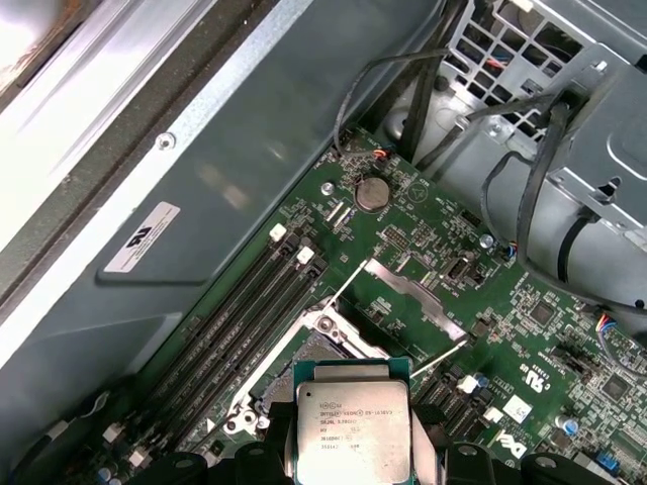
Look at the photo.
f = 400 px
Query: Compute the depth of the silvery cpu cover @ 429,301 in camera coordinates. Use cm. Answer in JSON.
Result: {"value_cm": 23.8}
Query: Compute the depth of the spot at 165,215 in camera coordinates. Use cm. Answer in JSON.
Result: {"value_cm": 13.9}
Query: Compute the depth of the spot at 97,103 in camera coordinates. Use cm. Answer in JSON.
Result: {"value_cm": 27.7}
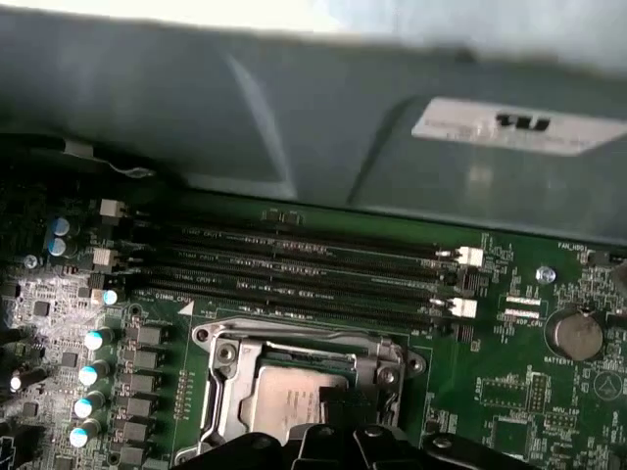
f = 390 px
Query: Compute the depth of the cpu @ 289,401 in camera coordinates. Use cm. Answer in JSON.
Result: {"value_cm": 16.1}
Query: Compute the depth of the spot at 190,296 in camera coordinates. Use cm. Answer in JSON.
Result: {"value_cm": 17.2}
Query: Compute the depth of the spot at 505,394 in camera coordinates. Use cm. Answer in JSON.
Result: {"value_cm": 16.8}
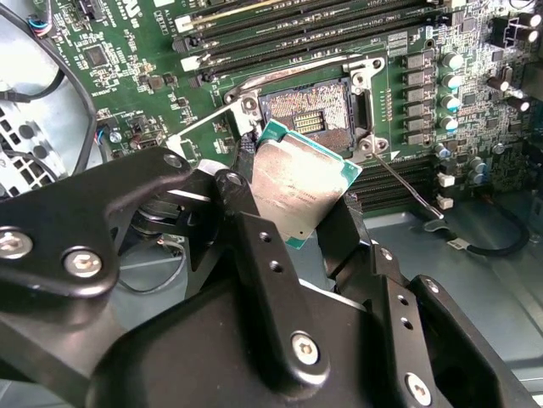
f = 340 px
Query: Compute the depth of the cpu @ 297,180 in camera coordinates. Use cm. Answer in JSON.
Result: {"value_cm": 14.3}
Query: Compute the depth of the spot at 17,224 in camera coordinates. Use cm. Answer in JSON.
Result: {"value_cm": 6.2}
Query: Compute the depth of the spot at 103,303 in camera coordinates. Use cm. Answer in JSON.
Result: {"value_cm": 6.3}
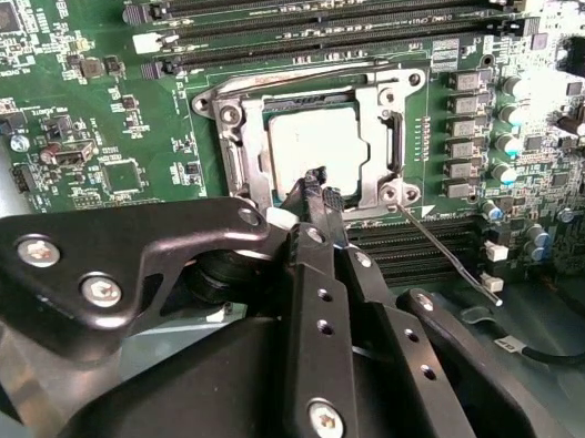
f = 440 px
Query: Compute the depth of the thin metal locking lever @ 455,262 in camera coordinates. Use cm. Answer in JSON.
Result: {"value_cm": 23.5}
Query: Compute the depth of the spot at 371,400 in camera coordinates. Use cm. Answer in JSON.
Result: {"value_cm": 8.0}
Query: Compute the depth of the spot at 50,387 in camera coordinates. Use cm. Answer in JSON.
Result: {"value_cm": 6.4}
